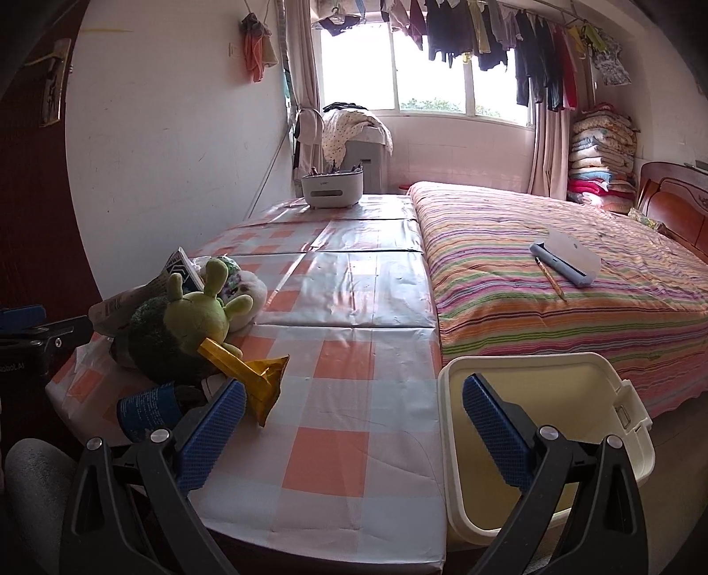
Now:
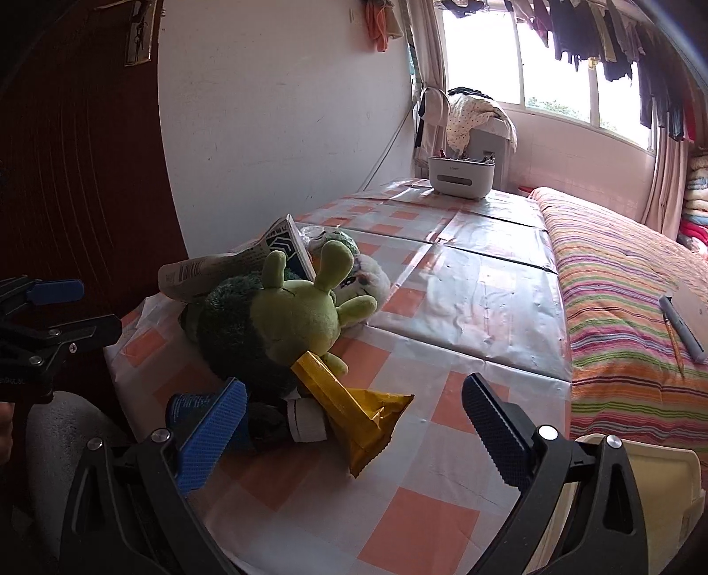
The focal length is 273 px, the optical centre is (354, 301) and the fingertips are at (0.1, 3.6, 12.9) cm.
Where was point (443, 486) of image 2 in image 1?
[334, 419]
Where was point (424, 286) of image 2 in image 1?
[298, 287]
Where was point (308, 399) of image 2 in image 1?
[216, 375]
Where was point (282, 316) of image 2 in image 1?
[185, 318]
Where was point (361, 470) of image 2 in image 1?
[265, 420]
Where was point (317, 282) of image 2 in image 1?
[206, 291]
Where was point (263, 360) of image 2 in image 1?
[178, 354]
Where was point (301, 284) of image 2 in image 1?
[195, 294]
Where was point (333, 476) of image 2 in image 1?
[247, 431]
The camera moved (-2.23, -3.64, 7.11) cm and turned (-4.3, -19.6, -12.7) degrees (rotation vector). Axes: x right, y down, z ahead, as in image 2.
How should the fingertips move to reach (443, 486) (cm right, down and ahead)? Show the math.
Same point in image 1: (334, 419)
Lens distortion: too large to triangulate
Estimated depth ≈ 13.8 cm
Right of the camera ≈ 5.7 cm
Down from the camera ≈ 11.9 cm
From the fingertips = (right, down, depth) - fingertips = (5.7, 11.9, 13.8) - (0.1, 3.6, 12.9) = (5.6, 8.3, 0.9) cm
Is that point where the fingertips would close? no
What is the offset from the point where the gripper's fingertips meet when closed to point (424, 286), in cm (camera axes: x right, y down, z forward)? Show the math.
Same point in image 1: (298, 287)
Lens distortion: too large to triangulate
Estimated depth ≈ 33.7 cm
Right of the camera ≈ 8.9 cm
Down from the camera ≈ -1.8 cm
From the fingertips = (right, down, depth) - fingertips = (8.9, -1.8, 33.7) - (0.1, 3.6, 12.9) = (8.8, -5.4, 20.8) cm
Is that point where the fingertips would close? no
